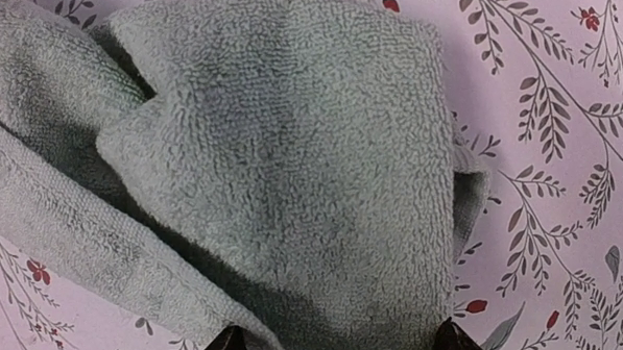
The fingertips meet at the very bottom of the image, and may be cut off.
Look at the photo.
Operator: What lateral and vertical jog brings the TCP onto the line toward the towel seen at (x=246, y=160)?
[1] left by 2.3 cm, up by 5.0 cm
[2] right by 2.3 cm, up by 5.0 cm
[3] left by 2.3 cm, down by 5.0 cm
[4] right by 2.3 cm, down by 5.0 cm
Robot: 1
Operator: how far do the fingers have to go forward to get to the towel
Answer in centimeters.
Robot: 1.6 cm
